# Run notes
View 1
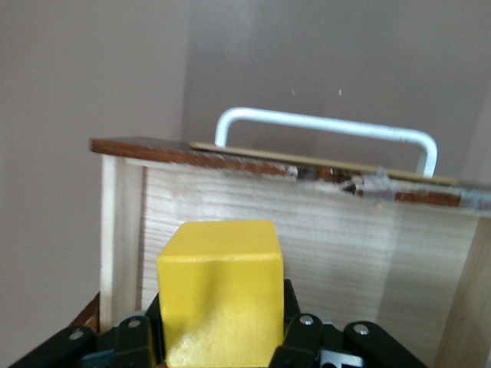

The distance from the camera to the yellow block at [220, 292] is 11.5 cm.
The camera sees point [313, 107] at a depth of 35.5 cm.
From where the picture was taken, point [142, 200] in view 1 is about 27.5 cm away.
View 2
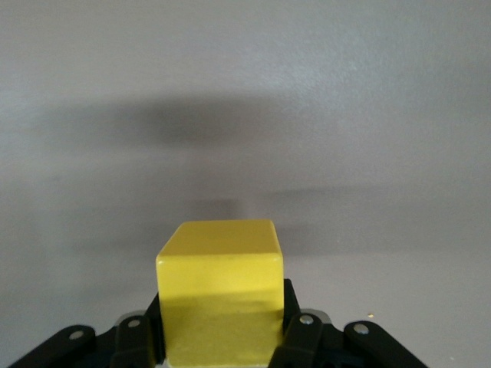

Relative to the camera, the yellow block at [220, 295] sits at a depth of 11.7 cm.
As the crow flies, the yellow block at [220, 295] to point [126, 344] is 3.6 cm.
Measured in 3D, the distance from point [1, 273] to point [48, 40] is 17.4 cm.
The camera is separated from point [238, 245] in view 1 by 12.4 cm.
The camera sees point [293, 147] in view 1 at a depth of 36.9 cm.
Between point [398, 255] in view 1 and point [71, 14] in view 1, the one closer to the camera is point [398, 255] in view 1.
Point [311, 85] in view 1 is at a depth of 34.9 cm.
